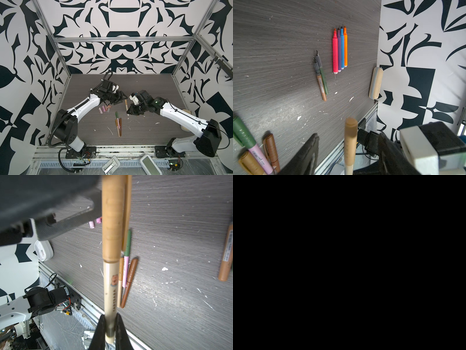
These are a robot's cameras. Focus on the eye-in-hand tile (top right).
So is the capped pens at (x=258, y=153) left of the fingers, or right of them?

Left.

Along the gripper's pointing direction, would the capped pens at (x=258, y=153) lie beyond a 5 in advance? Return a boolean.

False

